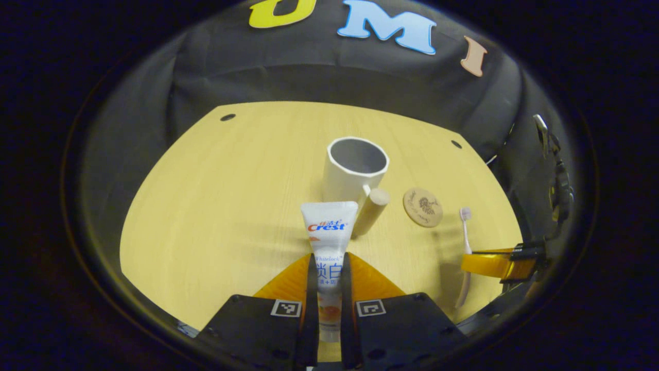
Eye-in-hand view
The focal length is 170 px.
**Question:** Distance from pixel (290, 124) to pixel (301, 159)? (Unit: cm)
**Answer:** 19.1 cm

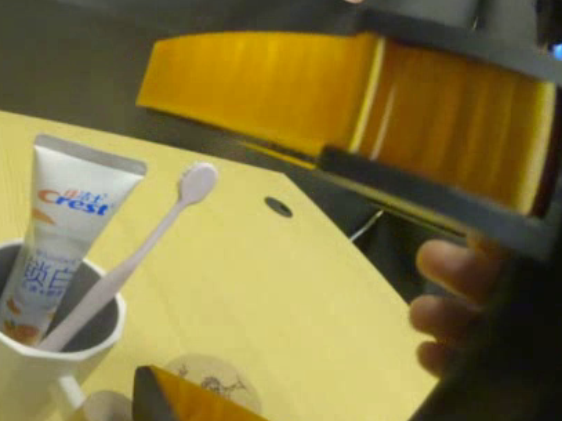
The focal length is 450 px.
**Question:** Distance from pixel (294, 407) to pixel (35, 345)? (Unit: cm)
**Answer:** 27.9 cm

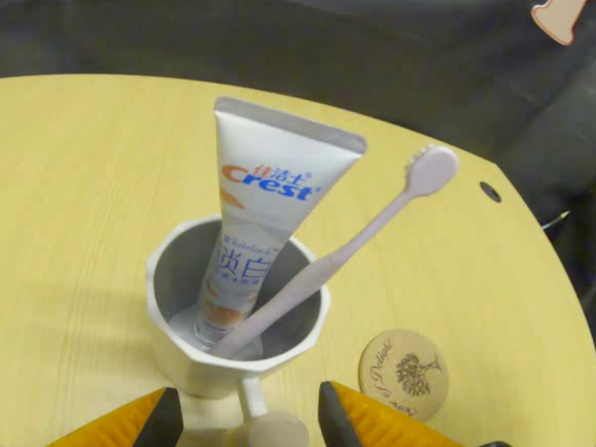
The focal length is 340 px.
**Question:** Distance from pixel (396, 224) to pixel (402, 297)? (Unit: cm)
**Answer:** 11.9 cm

